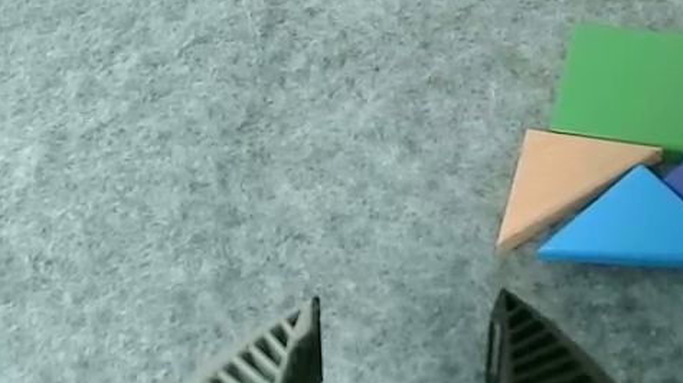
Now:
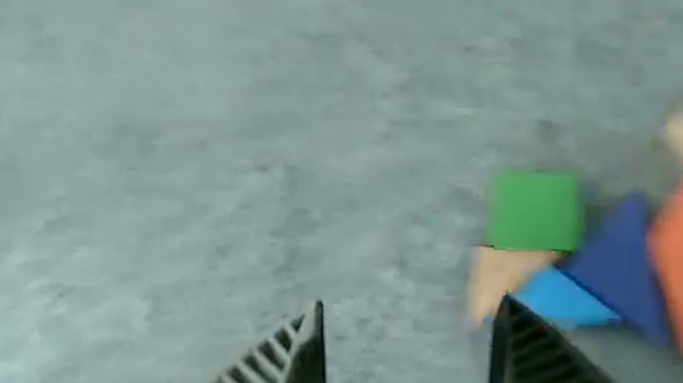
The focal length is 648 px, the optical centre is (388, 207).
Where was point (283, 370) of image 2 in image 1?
on the gripper
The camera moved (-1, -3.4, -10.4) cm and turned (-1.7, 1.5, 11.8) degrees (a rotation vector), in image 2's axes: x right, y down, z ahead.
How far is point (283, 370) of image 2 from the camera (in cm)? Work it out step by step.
Same point in image 1: it moves with the camera, so can't triangulate
Depth: about 10.3 cm
